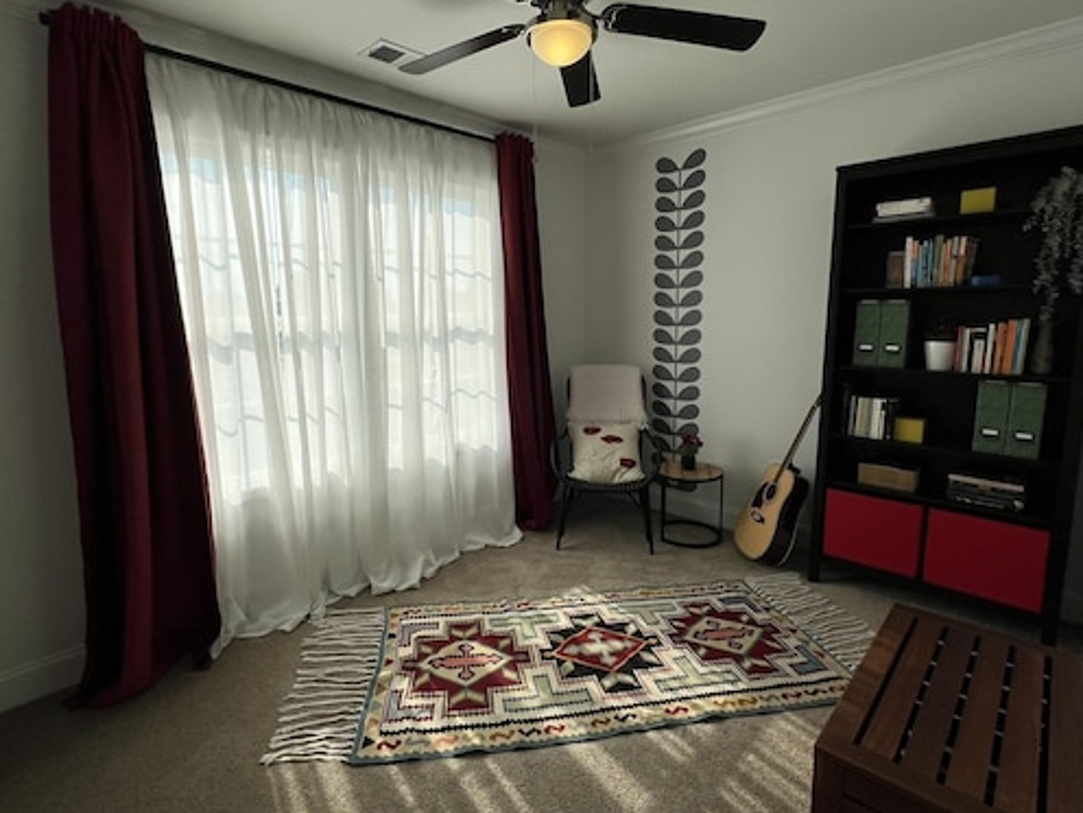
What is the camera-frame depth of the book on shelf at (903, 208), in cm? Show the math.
Edges: (874, 211), (933, 206)
True size across the line of sight ≈ 25.2 cm
Apparent size = √((933 − 874)² + (211 − 206)²) = 59 px
Focal length ≈ 560 px
Distance from the camera = focal length × true size / apparent size = 560 × 25.2 / 59 = 239.2 cm
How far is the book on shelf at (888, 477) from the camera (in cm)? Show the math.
Edges: (857, 472), (918, 482)
True size across the line of sight ≈ 27.9 cm
Apparent size = √((918 − 857)² + (482 − 472)²) = 62 px
Distance from the camera = focal length × true size / apparent size = 560 × 27.9 / 62 = 252.0 cm
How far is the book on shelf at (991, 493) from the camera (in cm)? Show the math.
Edges: (945, 486), (1026, 499)
True size across the line of sight ≈ 33.3 cm
Apparent size = √((1026 − 945)² + (499 − 486)²) = 82 px
Distance from the camera = focal length × true size / apparent size = 560 × 33.3 / 82 = 227.4 cm
